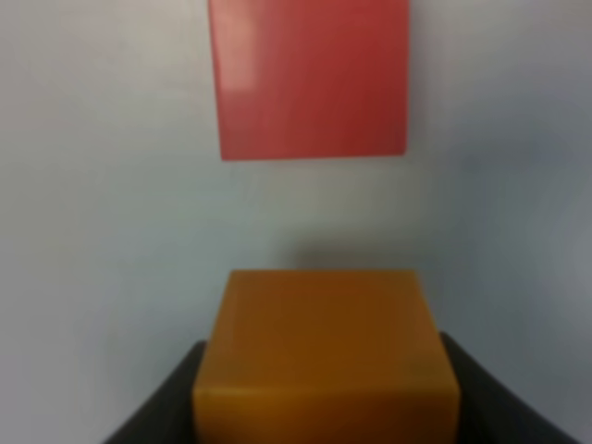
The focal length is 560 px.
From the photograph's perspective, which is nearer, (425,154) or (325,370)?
(325,370)

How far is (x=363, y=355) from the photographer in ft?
0.354

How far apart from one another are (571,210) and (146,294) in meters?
0.133

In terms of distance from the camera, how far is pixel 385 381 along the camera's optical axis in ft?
0.334

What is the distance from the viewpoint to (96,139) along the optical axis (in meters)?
0.167

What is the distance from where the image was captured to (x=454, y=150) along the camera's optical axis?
167mm

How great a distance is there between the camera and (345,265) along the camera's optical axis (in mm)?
177

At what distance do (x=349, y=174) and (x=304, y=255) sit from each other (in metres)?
0.029

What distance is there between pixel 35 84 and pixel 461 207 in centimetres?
13.0

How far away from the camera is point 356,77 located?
0.124m

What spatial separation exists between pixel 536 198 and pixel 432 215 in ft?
0.101

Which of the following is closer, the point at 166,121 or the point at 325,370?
the point at 325,370

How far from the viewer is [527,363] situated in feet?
0.337

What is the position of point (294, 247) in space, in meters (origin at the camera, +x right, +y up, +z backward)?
(-0.001, -0.008, -0.175)

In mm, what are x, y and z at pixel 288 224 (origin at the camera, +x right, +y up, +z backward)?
(-3, 0, -173)

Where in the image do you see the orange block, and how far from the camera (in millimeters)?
[324, 351], 109 millimeters

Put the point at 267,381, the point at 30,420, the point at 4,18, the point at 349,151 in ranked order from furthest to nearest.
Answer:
the point at 30,420, the point at 4,18, the point at 349,151, the point at 267,381

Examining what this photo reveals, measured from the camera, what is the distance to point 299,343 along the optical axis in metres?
0.111
